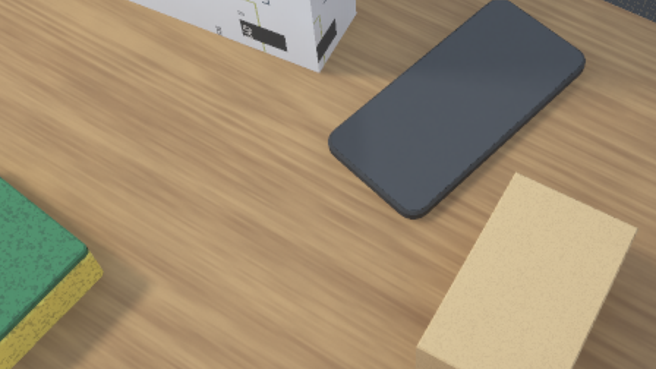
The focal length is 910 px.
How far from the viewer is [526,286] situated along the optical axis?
0.413 metres

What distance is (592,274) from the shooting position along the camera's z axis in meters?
0.414

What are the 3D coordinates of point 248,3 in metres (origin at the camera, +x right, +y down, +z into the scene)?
(-0.046, -0.105, 0.525)

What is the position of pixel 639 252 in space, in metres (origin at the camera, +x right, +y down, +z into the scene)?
(0.167, 0.036, 0.479)

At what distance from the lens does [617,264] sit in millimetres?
415

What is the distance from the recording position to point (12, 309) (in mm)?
451

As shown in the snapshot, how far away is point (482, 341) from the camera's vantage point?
40.2 cm

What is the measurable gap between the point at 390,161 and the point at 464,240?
2.41 inches

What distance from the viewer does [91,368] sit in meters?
0.469

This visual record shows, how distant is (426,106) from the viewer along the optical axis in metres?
0.524

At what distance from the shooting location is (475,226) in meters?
0.493
